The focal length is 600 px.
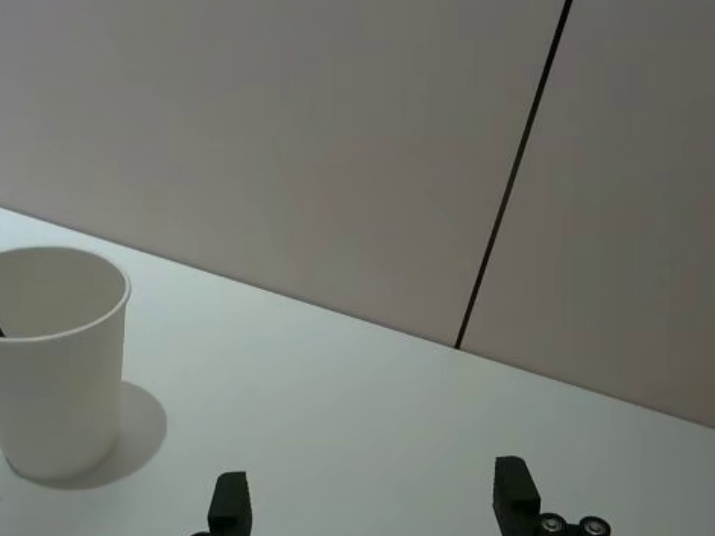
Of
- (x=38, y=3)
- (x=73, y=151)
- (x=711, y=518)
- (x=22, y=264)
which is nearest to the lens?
(x=22, y=264)

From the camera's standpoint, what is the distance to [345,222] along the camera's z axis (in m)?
0.485

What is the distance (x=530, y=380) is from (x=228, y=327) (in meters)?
0.253

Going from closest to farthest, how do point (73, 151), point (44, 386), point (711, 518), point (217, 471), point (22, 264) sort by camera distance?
point (44, 386) < point (22, 264) < point (217, 471) < point (711, 518) < point (73, 151)

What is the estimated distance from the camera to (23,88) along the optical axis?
0.515m

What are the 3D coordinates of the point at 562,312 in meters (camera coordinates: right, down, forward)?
(0.160, 0.035, 0.464)

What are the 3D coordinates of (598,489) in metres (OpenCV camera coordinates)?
(0.168, 0.155, 0.405)

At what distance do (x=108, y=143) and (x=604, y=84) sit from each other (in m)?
0.392

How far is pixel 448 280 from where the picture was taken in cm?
48.1

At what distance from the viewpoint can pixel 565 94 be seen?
39.3 cm

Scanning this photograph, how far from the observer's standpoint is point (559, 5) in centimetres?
37.2

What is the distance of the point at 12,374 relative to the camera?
0.909 feet

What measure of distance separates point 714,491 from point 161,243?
1.614 ft

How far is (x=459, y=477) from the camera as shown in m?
0.395

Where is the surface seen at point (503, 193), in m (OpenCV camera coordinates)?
(0.105, -0.053, 0.436)

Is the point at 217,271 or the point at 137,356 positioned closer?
the point at 137,356

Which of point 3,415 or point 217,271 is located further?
point 217,271

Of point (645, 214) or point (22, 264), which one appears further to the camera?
point (645, 214)

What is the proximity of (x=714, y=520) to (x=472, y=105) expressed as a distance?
1.089ft

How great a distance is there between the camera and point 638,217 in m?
0.413

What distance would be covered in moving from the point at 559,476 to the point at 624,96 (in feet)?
0.843

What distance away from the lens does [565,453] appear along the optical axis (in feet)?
1.408

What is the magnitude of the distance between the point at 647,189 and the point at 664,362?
14.4cm
